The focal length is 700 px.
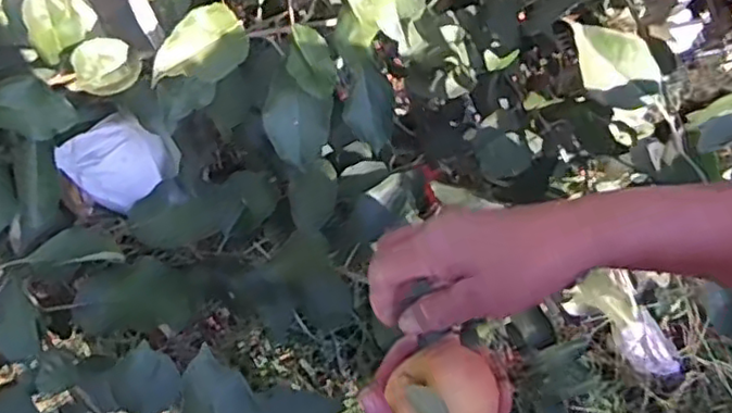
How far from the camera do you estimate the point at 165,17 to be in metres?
0.596

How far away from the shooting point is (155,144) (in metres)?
0.639

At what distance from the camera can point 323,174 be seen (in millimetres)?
719

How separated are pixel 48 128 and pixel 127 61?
80 millimetres

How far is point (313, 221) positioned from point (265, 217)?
0.161 ft

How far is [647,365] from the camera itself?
1261mm

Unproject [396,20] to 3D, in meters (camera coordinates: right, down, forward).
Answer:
(0.021, -0.124, 0.468)

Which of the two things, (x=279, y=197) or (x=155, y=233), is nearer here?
(x=155, y=233)

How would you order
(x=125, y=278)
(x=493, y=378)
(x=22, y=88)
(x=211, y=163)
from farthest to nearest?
1. (x=211, y=163)
2. (x=125, y=278)
3. (x=22, y=88)
4. (x=493, y=378)

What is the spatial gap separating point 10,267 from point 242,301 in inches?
8.45

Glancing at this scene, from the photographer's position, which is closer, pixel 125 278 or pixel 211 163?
pixel 125 278

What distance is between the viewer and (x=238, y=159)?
26.65 inches

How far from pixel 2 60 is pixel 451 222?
1.355ft

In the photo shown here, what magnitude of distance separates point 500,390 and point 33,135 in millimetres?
392

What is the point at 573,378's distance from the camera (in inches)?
36.94

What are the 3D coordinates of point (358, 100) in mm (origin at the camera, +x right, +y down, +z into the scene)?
(-6, -91, 604)

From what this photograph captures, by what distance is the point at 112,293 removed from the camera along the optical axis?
1.949 feet

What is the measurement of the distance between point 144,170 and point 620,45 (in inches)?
16.39

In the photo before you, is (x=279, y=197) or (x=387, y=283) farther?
(x=279, y=197)

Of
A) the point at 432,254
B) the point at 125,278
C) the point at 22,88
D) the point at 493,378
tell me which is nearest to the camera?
the point at 432,254

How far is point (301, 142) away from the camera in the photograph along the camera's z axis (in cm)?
58.2

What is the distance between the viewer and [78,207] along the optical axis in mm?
610

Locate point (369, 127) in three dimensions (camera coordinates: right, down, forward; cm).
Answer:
(0.3, -6.9, 61.6)
